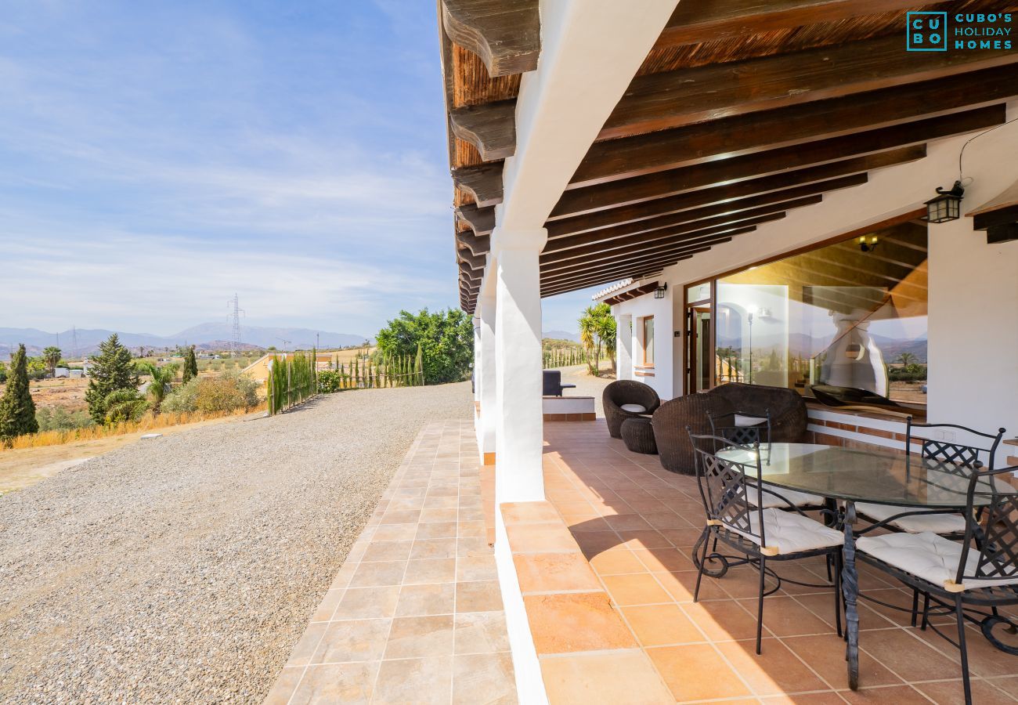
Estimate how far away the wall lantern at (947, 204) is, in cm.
331.4
